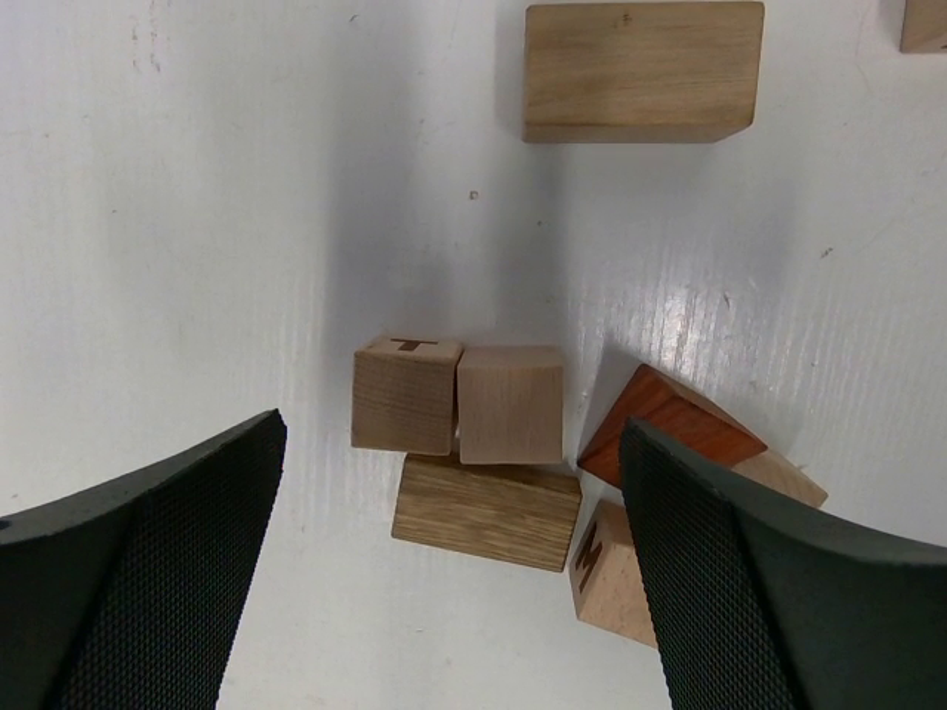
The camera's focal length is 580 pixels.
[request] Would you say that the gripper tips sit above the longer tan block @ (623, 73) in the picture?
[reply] No.
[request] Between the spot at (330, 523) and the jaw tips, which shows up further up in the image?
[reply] The jaw tips.
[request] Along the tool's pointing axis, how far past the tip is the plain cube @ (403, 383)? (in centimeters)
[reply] Roughly 1.9 centimeters.
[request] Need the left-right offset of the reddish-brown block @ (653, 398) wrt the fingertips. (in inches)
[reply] Right: 2.4 inches.
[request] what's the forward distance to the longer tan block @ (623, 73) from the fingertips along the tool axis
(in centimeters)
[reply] Roughly 6.8 centimeters.
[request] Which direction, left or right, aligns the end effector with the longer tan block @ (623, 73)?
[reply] Right.
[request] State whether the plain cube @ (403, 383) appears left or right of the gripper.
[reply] Left.
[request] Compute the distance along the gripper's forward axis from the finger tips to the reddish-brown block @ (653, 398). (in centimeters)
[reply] Roughly 2.1 centimeters.
